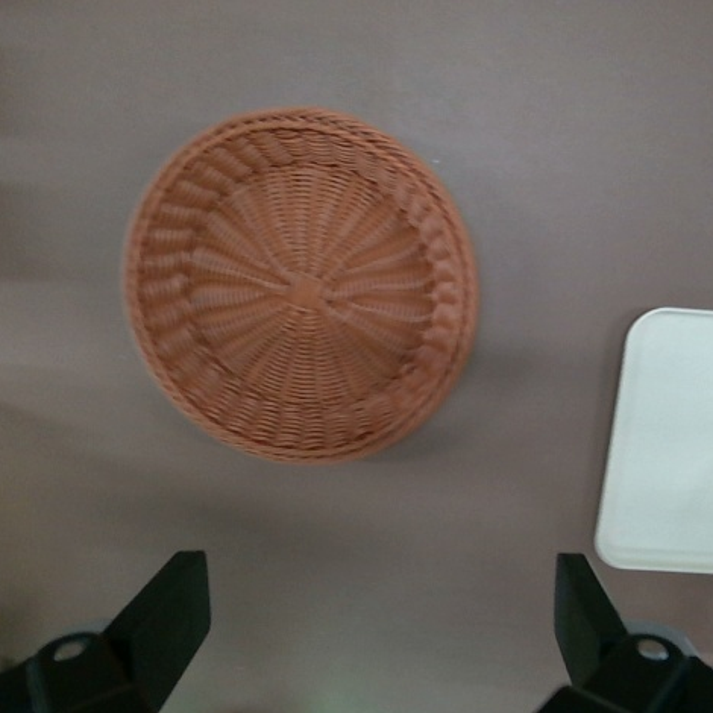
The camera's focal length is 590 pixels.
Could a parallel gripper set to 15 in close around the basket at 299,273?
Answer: yes
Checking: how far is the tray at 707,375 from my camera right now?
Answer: 55.4 cm
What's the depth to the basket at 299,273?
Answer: 51.7 cm
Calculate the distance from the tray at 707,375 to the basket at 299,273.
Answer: 38.9 cm
